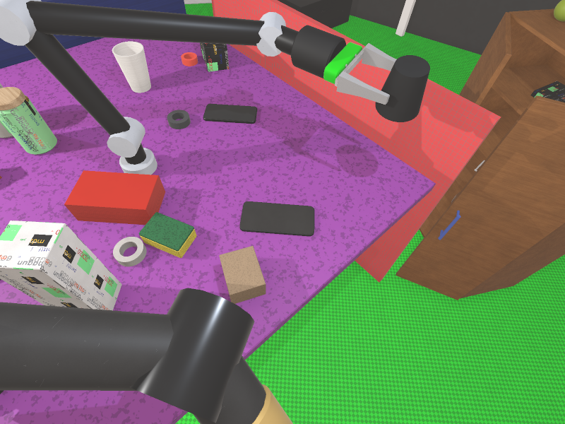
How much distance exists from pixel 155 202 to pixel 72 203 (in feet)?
0.487

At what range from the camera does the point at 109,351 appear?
237 mm

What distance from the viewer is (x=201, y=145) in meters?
0.791

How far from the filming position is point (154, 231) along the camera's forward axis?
0.600 m

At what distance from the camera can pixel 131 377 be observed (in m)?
0.242

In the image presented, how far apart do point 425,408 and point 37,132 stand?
147.8 cm

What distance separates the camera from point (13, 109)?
2.141 feet

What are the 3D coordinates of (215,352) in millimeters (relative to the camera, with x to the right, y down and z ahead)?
(-54, 114, 256)

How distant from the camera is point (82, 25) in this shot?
49.2 cm

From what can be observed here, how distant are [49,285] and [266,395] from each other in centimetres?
32.1

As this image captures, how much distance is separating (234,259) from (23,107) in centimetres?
56.3

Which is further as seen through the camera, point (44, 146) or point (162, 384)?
point (44, 146)

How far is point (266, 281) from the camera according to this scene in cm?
58.7

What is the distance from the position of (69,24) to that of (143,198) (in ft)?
0.983

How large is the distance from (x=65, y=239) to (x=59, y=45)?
1.088 feet

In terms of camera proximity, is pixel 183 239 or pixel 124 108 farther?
pixel 124 108

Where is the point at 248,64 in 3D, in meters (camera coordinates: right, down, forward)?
(-0.111, -0.476, 1.017)

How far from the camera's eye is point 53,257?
391 millimetres

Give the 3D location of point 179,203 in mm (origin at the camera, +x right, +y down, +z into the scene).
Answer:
(-224, -19, 683)

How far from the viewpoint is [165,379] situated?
9.33 inches

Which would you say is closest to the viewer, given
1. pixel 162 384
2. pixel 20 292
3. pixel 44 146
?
pixel 162 384

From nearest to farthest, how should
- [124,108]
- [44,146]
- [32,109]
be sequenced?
1. [32,109]
2. [44,146]
3. [124,108]
